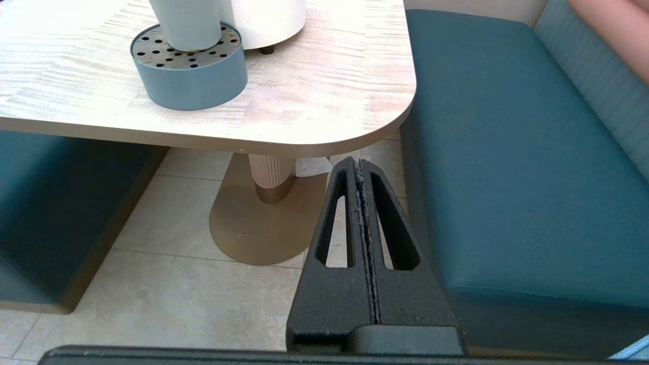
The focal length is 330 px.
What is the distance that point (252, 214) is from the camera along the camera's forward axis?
3.921 ft

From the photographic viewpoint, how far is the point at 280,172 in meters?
1.132

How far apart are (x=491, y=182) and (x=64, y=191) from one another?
1039mm

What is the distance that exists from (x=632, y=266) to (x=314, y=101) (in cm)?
68.9

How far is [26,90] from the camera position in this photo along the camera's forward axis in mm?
378

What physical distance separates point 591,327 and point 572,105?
2.055 feet

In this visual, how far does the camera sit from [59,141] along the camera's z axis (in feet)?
2.590

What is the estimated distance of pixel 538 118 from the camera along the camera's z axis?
89.3cm

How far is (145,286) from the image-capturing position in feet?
3.290

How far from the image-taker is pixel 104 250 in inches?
40.52

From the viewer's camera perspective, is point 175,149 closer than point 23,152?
No

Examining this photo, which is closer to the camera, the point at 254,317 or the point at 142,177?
the point at 254,317

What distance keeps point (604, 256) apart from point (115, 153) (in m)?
1.270

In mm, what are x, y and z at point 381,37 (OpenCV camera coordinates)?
(85, -227, 501)

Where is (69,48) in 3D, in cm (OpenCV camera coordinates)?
(-35.3, -18.7, 44.4)

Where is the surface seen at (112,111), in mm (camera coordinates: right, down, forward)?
(-238, -82, 361)

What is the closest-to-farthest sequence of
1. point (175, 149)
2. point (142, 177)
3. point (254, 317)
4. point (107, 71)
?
point (107, 71) < point (254, 317) < point (142, 177) < point (175, 149)

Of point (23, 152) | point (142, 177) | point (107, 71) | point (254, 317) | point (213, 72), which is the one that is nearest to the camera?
point (213, 72)

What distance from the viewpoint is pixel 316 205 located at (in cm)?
123.4

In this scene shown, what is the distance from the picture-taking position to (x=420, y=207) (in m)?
0.810

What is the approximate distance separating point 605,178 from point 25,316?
1.591 metres

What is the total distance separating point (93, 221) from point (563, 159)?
128.8 centimetres

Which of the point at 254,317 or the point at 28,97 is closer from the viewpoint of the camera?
the point at 28,97
